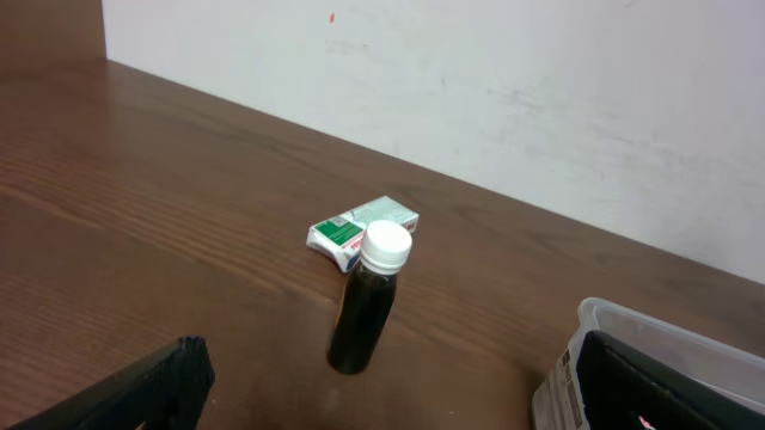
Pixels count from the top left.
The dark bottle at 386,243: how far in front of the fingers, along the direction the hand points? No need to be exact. 5 inches
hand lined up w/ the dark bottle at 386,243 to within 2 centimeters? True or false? False
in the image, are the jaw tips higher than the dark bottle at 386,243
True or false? False
